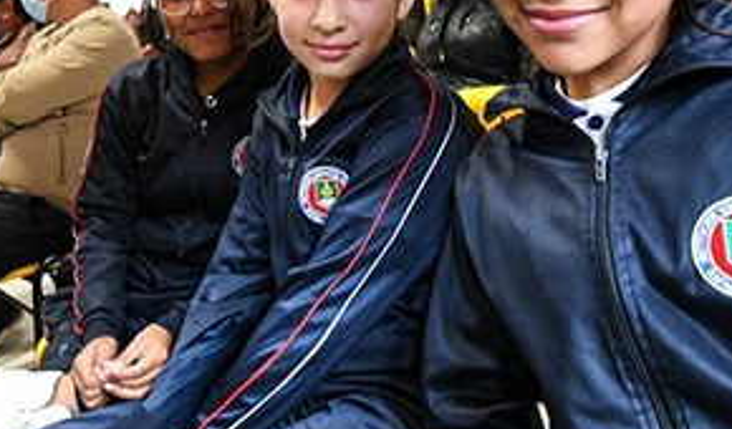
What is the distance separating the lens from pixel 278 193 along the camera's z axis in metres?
1.38

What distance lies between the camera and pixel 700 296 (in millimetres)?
819

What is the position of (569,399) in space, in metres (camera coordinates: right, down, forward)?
(0.21, 0.19, 0.88)

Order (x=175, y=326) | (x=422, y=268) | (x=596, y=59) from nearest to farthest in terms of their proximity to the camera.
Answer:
(x=596, y=59)
(x=422, y=268)
(x=175, y=326)

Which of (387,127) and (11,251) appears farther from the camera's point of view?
(11,251)

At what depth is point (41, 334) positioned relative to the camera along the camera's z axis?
8.44ft

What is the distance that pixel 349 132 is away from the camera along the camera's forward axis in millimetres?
1297

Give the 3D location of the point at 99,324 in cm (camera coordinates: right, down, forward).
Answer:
(-55, 22, 166)

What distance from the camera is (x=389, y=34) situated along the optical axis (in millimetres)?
1351

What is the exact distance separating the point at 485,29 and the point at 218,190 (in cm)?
104

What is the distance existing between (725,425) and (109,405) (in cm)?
103

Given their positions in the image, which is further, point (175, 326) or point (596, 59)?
point (175, 326)

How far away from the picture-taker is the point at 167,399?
52.9 inches

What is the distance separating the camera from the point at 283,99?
55.8 inches

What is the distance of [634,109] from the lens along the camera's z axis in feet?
2.85

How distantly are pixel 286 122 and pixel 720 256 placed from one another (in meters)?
0.76

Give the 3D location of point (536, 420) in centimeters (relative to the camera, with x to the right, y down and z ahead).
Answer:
(21, 26, 108)

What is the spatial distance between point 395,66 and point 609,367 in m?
0.65

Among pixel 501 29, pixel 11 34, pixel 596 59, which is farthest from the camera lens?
pixel 11 34

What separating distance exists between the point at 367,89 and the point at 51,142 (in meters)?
1.43

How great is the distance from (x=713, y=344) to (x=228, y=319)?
32.1 inches

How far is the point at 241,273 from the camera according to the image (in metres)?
1.45
